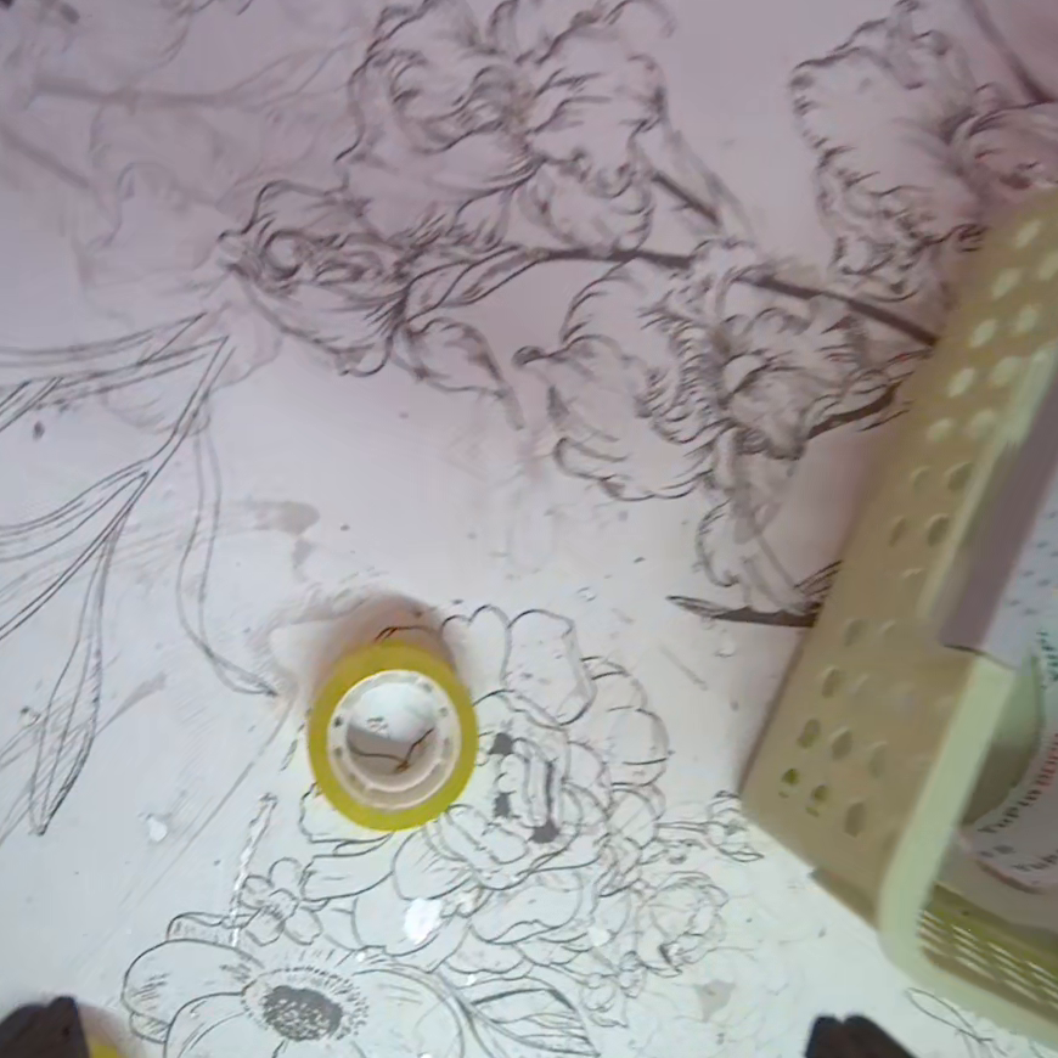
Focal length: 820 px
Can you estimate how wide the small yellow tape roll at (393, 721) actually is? approximately 46 millimeters
